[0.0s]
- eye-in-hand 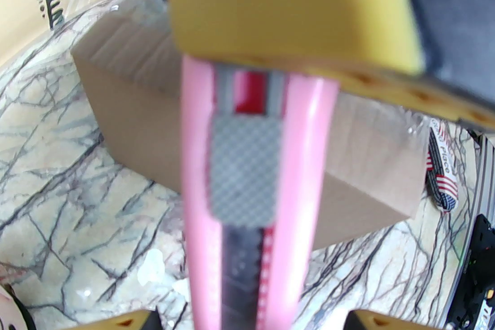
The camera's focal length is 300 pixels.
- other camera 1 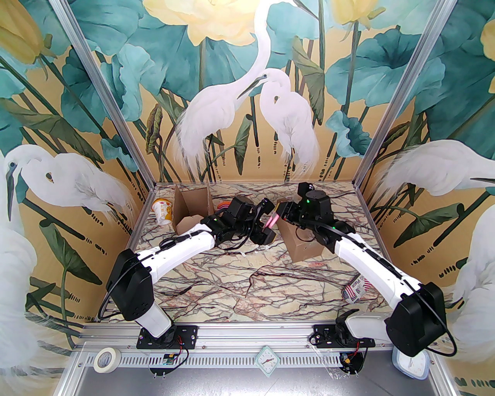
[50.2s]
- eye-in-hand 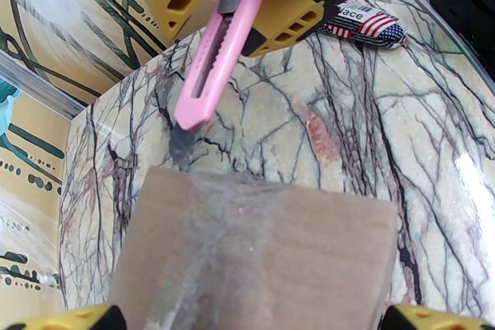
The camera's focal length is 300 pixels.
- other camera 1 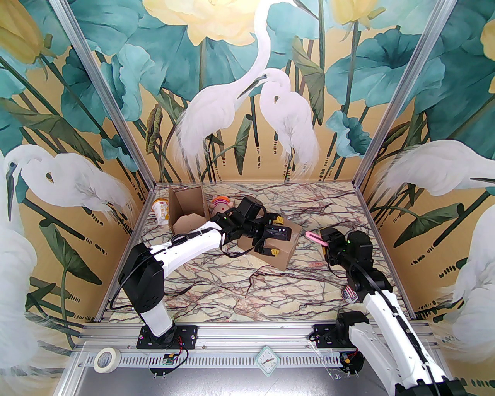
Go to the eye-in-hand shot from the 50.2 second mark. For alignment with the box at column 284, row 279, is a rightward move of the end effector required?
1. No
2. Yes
2.
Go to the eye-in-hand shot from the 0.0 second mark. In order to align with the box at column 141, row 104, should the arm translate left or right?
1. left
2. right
1.
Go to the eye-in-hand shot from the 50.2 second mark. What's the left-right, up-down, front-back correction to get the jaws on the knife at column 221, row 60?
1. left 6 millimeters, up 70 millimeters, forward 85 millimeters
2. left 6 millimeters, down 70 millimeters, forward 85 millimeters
1.
